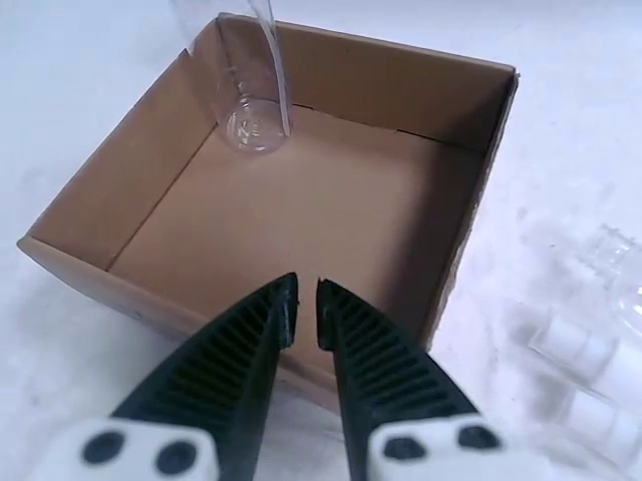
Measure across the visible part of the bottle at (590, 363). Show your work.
Actual size ≈ 2.2 cm
Opposite edges: (581, 381), (605, 336)
Apparent size = √((605 - 581)² + (381 - 336)²) = 51 px
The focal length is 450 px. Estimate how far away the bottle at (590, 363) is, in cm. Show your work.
Distance = focal length × actual size / apparent size = 450 × 2.2 / 51 = 19.4 cm
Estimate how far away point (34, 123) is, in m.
0.315
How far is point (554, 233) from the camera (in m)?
0.224
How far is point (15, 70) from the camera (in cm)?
35.6
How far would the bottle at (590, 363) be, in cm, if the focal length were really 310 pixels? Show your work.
Distance = focal length × actual size / apparent size = 310 × 2.2 / 51 = 13.4 cm
